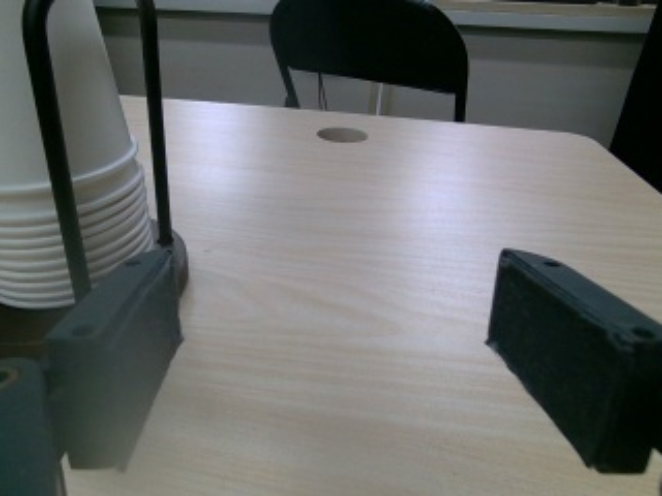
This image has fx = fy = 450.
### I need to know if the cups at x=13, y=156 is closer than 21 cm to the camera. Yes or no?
Yes.

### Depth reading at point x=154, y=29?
Around 18 cm.

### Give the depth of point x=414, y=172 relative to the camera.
Around 37 cm.

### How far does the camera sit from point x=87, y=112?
Around 16 cm.

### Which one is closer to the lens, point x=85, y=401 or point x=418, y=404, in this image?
Point x=85, y=401.

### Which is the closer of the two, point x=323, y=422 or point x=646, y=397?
Point x=646, y=397.

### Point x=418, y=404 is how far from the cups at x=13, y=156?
Around 17 cm.

